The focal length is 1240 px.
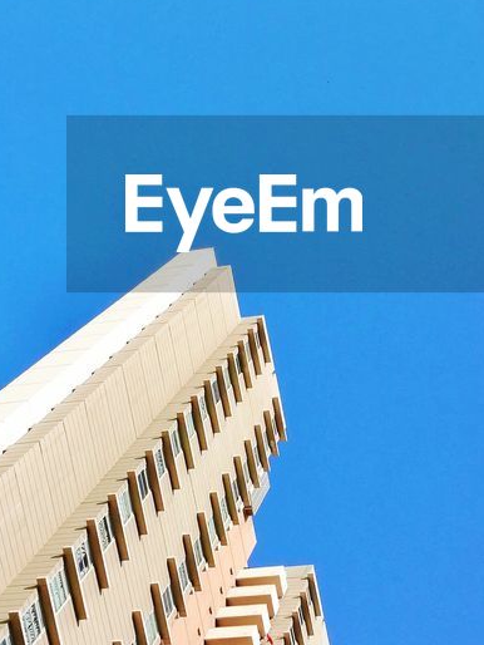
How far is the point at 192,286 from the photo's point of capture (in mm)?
51038

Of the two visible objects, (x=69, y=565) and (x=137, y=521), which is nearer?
(x=69, y=565)

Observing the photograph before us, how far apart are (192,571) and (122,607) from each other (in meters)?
7.27

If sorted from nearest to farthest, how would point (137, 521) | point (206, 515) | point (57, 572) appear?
1. point (57, 572)
2. point (137, 521)
3. point (206, 515)

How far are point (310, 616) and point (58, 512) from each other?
80.3 feet

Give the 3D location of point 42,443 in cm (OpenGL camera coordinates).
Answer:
(-520, -310, -3285)

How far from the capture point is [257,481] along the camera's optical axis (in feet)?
175

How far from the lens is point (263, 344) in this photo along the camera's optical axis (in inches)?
2195

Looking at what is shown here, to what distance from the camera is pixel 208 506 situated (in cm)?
4518

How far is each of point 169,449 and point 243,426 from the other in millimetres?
10052

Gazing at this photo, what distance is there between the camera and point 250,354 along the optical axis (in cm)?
5322

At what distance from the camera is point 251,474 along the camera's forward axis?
5199 cm

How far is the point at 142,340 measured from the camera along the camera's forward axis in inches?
1695

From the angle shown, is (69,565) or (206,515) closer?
(69,565)

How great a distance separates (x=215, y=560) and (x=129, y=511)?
10197 millimetres

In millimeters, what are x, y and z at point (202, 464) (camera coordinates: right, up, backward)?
(-1398, -4989, -44850)

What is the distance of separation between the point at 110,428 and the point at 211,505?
8741 mm

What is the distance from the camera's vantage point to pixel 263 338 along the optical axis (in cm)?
5582

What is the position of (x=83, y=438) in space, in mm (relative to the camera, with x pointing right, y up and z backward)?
(-4491, -3239, -35746)

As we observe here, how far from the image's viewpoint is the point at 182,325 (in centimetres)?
4639

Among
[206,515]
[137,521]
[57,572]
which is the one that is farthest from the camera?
[206,515]

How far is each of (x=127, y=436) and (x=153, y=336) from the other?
5194mm
